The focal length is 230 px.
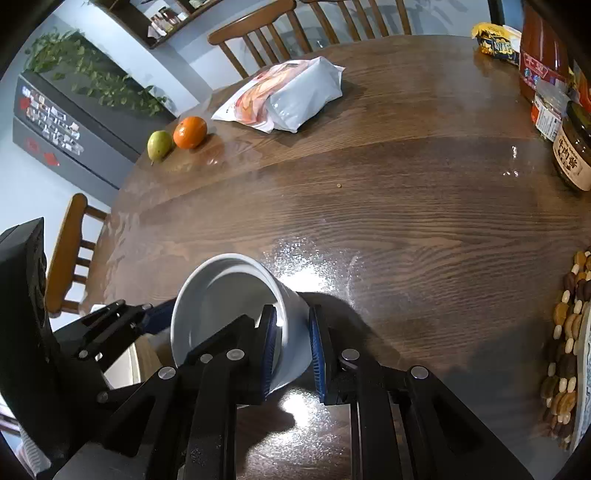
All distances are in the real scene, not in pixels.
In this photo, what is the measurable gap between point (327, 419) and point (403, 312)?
8.6cm

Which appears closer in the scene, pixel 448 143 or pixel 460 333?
pixel 460 333

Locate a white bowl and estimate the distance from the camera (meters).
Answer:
(229,295), 0.148 meters

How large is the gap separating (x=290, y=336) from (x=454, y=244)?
120 mm

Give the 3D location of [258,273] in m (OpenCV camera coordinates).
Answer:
(-0.019, 0.011, 0.119)

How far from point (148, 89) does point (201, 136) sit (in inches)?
46.37

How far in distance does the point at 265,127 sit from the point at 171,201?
18.6 centimetres

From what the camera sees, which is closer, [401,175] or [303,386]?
[303,386]

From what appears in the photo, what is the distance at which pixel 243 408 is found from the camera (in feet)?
0.48

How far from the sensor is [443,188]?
0.14m

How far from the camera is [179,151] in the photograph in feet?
1.22

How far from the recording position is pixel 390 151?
171mm

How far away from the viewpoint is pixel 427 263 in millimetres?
130

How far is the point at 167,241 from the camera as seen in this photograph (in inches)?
10.52

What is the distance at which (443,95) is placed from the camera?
6.47 inches

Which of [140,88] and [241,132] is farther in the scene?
[140,88]

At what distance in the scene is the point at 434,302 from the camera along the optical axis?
4.72 inches

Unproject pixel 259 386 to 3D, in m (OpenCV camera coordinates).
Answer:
(-0.011, 0.044, 0.066)
